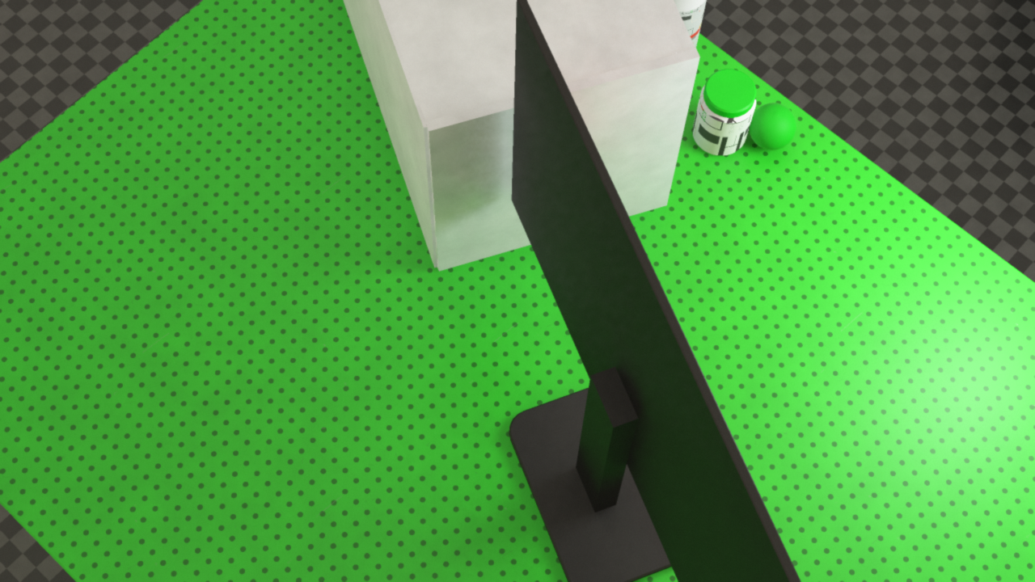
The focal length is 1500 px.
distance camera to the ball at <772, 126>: 1.8 m
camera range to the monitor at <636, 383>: 1.3 m
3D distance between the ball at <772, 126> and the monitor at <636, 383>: 0.6 m
